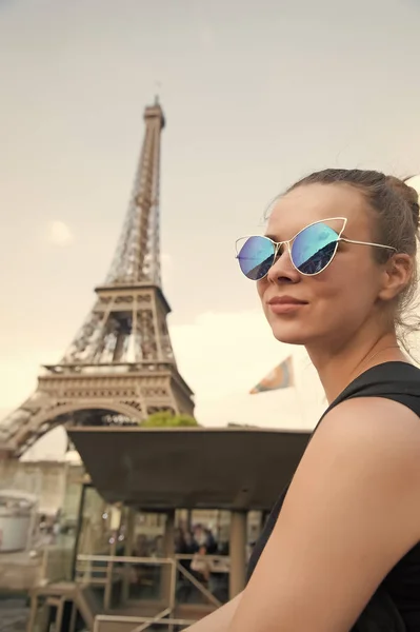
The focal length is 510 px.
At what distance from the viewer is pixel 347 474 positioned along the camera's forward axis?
62 cm

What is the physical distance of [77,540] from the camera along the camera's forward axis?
25.3ft

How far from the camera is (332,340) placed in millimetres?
968

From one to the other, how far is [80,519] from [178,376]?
20995mm

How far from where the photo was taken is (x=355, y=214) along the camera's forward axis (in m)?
0.98

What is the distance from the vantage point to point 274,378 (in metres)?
11.0

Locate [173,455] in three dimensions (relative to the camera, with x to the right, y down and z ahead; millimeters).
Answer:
(-435, 1648, 5969)

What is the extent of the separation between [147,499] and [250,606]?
6916mm

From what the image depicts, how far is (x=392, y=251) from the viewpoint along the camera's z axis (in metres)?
1.01

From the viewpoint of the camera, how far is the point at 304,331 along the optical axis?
949 mm

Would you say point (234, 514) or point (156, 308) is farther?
point (156, 308)

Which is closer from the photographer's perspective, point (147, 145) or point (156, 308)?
point (156, 308)

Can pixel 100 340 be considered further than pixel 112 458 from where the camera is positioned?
Yes

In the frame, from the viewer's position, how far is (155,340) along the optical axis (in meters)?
29.3

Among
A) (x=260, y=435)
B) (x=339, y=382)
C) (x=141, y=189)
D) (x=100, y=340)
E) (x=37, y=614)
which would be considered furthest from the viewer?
(x=141, y=189)

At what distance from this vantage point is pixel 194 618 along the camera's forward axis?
244 inches

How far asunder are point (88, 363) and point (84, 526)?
2059cm

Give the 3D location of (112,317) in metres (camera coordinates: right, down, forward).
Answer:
(-6.02, 0.10, 31.06)

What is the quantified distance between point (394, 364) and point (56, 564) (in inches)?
301

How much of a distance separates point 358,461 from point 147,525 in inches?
373

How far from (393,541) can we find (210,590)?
6.75m

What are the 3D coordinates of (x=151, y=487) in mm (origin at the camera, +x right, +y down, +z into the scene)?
(-772, 2240, 6613)

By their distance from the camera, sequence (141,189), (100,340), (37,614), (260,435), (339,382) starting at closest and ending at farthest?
(339,382), (260,435), (37,614), (100,340), (141,189)
